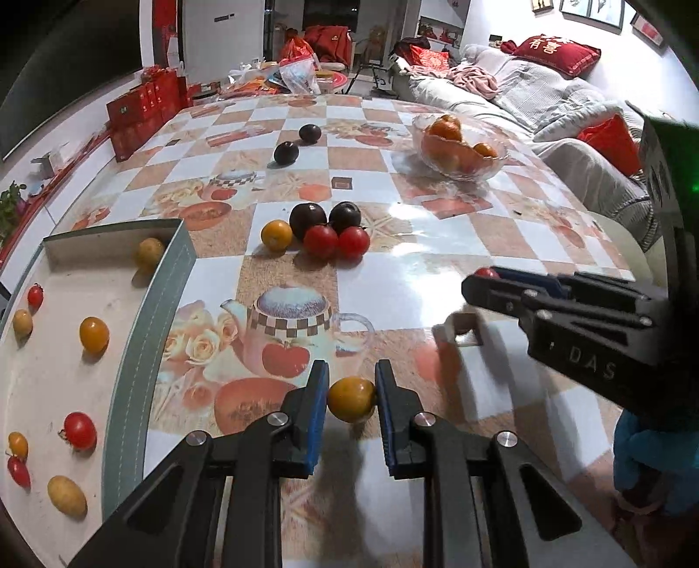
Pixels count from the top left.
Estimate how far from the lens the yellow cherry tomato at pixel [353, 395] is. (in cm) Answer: Approx. 10.8 centimetres
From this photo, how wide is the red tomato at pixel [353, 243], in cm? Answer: Approx. 2.1 centimetres
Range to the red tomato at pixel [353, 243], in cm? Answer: Approx. 17.7 centimetres
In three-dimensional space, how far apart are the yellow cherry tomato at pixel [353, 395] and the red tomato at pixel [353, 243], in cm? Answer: Approx. 10.4 centimetres
